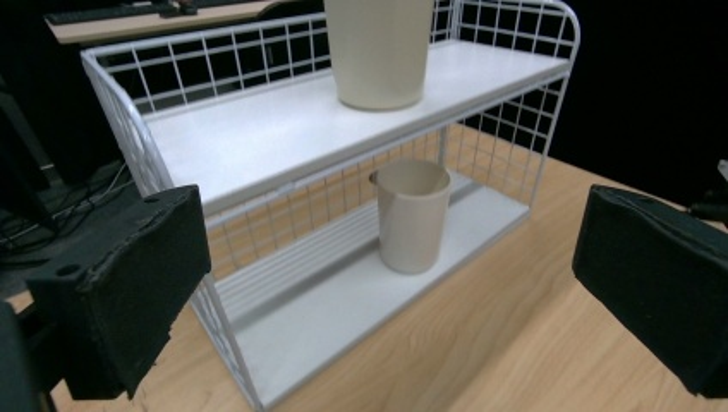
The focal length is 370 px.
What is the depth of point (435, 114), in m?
0.276
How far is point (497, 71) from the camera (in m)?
0.351
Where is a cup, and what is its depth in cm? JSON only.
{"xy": [412, 213], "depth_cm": 34.1}
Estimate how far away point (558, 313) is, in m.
0.370
